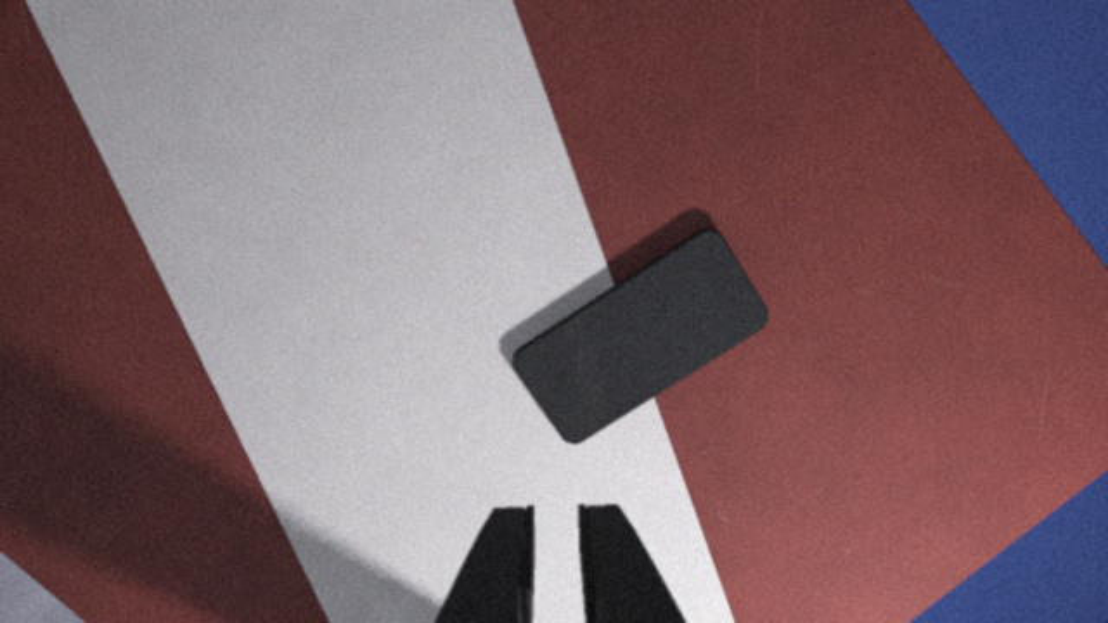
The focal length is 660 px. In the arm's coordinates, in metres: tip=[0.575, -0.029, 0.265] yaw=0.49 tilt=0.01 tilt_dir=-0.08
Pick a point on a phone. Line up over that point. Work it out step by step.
Phone: at (641, 336)
Going straight down, the gripper lands at: (544, 279)
Offset right in the picture ≈ 0.060 m
Offset up in the picture ≈ -0.036 m
Picture right, in the arm's axes = (cos(yaw), sin(yaw)) = (cos(0.49), sin(0.49)) = (0.882, 0.471)
Picture up, in the arm's axes = (-sin(yaw), cos(yaw)) = (-0.471, 0.882)
Move = offset right × picture right + offset up × picture up = 0.060 × (0.882, 0.471) + (-0.036) × (-0.471, 0.882) = (0.070, -0.003) m
New position = tip + move = (0.575, -0.029) + (0.070, -0.003) = (0.645, -0.032) m
Distance to move = √(0.070² + (-0.003)²) = 0.070 m
Already lined up (within 0.02 m)? 0.070 ≥ 0.02, so no
